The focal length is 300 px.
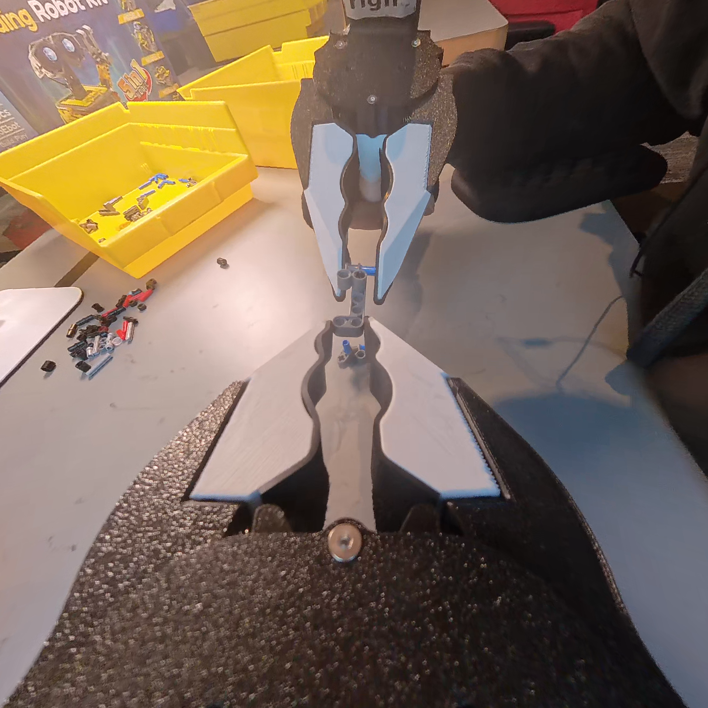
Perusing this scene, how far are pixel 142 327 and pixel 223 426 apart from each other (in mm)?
274

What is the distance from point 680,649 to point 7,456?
0.403 meters

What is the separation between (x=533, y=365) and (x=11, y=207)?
2.999m

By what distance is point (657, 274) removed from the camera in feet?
0.646

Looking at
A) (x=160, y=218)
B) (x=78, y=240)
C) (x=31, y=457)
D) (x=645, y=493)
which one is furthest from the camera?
(x=78, y=240)

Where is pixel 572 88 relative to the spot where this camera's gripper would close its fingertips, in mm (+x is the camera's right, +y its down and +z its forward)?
(175, -199, 86)

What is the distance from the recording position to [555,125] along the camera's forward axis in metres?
0.255

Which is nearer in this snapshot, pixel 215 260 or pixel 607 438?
pixel 607 438

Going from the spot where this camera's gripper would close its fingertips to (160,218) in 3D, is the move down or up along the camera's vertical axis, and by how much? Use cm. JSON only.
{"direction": "up", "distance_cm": 12.9}

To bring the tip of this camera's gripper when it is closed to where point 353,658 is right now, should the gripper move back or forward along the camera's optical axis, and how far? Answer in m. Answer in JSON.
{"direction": "back", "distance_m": 0.113}

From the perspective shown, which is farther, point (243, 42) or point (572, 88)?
point (243, 42)

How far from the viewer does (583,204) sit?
269 mm

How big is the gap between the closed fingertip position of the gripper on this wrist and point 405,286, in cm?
12.0

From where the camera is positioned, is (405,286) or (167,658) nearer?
(167,658)

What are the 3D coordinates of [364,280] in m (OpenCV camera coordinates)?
(0.005, -0.038, 0.153)

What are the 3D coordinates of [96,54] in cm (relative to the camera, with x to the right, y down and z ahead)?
(-38.6, -44.9, 44.5)

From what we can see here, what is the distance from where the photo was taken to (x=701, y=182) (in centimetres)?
16.8

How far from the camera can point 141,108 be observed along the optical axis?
42.5 centimetres

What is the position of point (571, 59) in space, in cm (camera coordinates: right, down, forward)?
(17.2, -23.2, 23.4)

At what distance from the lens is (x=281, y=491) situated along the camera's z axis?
0.214 ft

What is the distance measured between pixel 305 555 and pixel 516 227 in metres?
0.310

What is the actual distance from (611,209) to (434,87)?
20.8 cm

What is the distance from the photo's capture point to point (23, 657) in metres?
0.148

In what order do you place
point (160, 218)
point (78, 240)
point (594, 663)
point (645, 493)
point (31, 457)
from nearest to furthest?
point (594, 663) < point (645, 493) < point (31, 457) < point (160, 218) < point (78, 240)

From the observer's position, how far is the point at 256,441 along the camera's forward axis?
0.075m

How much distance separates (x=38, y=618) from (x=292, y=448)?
209mm

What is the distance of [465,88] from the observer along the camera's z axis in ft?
0.773
